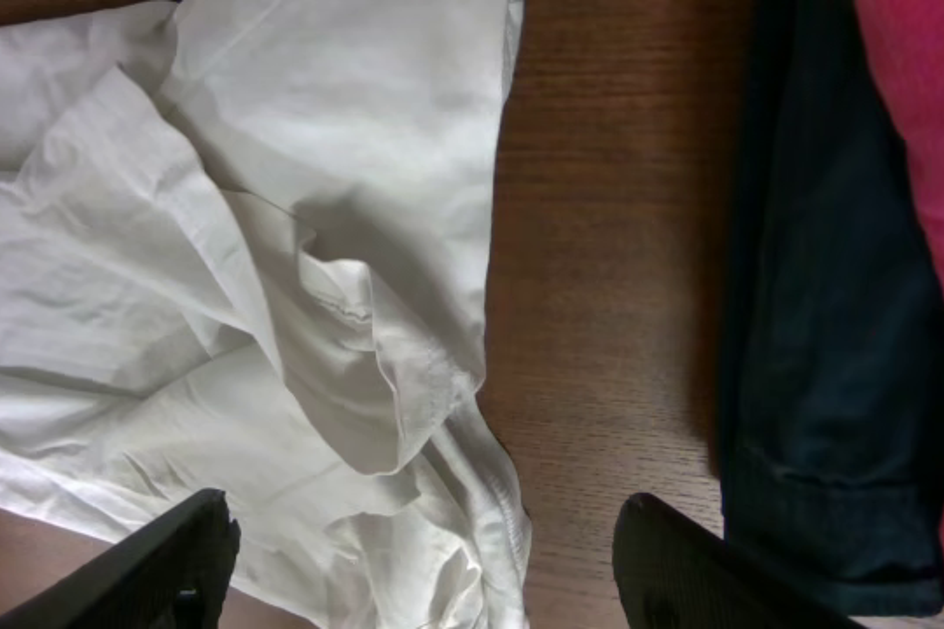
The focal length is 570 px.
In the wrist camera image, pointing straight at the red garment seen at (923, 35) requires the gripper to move up.
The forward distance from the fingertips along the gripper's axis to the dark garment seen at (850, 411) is 40mm.
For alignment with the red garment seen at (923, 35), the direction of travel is right.
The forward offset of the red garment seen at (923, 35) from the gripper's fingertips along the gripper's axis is 27mm.
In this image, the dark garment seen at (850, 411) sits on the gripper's right.
